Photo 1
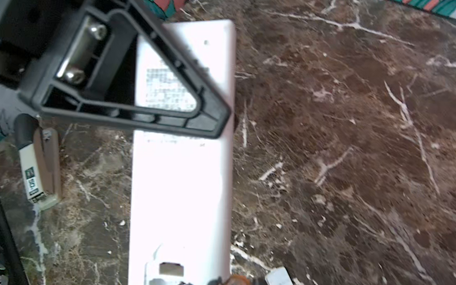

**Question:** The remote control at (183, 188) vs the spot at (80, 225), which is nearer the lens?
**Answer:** The remote control at (183, 188).

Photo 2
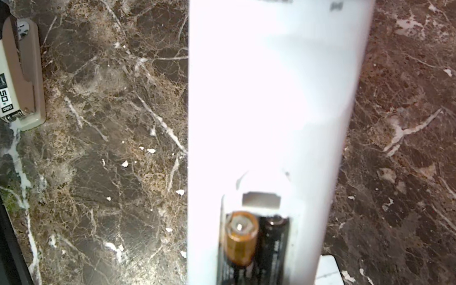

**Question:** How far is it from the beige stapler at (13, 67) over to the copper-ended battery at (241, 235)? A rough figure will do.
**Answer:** 36 centimeters.

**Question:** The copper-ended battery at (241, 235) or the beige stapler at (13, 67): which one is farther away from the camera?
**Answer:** The beige stapler.

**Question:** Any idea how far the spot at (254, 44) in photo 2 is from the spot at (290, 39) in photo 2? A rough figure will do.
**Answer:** 1 centimeter.

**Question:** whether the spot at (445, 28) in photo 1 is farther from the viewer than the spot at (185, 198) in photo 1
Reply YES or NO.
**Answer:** YES.

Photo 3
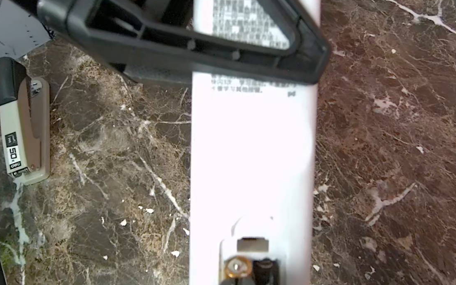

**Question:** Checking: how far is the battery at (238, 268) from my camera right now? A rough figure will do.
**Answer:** 10 centimeters.

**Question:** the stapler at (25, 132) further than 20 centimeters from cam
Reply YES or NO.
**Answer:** YES.

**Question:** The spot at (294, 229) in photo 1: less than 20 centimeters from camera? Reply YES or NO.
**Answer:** NO.

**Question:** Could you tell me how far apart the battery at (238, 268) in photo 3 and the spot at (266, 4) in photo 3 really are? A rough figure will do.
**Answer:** 9 centimeters.

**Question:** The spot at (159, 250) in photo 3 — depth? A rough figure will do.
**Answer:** 30 centimeters.

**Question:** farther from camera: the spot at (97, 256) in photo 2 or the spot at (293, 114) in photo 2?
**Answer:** The spot at (97, 256) in photo 2.

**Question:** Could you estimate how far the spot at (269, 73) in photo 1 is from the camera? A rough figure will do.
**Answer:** 47 centimeters.

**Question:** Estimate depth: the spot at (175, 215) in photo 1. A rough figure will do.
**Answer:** 13 centimeters.

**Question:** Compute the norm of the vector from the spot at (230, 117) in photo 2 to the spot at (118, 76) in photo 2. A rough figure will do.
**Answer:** 30 centimeters.

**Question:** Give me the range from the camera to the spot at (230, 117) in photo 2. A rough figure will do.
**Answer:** 8 centimeters.

